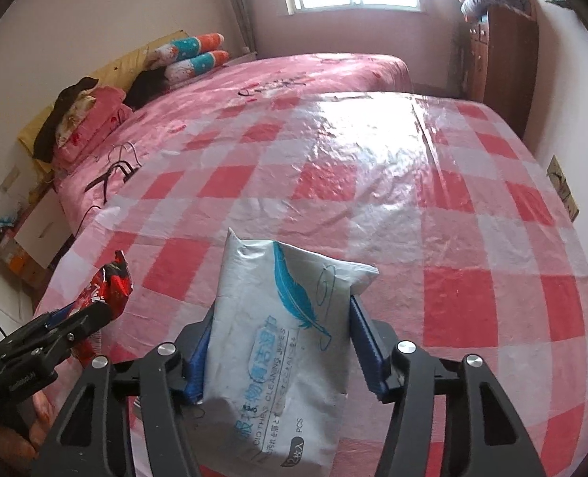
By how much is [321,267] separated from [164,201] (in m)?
0.232

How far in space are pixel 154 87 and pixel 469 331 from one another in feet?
7.636

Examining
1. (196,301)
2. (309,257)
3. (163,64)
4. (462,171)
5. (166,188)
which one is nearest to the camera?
(309,257)

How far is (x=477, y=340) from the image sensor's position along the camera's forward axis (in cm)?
10.8

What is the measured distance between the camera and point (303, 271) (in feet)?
0.379

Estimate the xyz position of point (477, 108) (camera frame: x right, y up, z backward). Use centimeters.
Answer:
(32.8, 23.2, -29.4)

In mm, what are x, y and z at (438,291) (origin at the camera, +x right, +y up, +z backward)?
(94, -34, -136)

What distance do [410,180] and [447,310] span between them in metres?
0.127

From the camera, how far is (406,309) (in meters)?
0.134

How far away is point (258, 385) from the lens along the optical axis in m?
0.080

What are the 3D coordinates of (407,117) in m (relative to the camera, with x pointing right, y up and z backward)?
(0.162, 0.171, -0.287)

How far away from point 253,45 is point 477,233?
3173mm

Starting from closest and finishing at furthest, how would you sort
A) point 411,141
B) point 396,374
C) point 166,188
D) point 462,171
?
point 396,374 < point 462,171 < point 411,141 < point 166,188

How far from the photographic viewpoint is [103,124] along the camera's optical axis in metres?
1.141

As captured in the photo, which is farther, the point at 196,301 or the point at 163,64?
the point at 163,64

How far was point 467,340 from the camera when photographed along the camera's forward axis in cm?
11.0

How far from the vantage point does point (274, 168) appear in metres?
0.257

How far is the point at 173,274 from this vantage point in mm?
187

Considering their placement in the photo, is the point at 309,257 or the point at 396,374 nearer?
the point at 396,374

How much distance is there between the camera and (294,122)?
0.328 metres

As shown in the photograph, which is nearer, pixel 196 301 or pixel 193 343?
pixel 193 343

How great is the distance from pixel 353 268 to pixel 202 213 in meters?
0.170

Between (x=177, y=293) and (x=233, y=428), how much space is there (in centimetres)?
13.0
